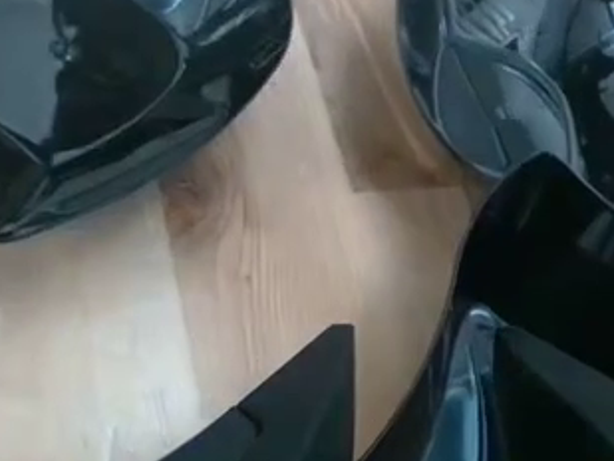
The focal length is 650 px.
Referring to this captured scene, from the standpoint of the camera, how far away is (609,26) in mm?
172

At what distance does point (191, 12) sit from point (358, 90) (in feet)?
0.168

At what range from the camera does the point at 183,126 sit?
12.3 cm

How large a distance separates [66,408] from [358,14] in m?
0.125

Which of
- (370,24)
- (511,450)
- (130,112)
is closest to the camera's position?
(511,450)

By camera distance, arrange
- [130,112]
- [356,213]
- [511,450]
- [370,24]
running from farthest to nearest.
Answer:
[370,24], [356,213], [130,112], [511,450]

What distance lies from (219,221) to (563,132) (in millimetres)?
91

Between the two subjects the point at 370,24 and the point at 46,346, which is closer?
the point at 46,346

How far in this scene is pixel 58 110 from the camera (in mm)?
118

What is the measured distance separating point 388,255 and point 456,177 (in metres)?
0.031

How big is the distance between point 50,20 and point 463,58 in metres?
0.097

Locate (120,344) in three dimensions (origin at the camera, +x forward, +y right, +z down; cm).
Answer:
(12.5, -3.5, 2.1)

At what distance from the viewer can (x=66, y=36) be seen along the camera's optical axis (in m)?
0.123

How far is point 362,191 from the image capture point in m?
0.154

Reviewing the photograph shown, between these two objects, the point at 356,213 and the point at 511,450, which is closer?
the point at 511,450

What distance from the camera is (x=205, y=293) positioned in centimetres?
13.3

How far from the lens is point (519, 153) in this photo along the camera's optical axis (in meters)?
0.160

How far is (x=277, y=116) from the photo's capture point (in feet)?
0.519

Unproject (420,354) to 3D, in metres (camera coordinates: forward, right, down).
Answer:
(0.138, 0.025, 0.027)

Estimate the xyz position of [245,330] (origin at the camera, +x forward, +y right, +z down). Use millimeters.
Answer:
(131, -12, 20)

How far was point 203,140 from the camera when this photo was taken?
0.124m

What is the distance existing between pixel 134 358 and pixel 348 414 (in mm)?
50

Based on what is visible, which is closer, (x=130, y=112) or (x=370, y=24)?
(x=130, y=112)
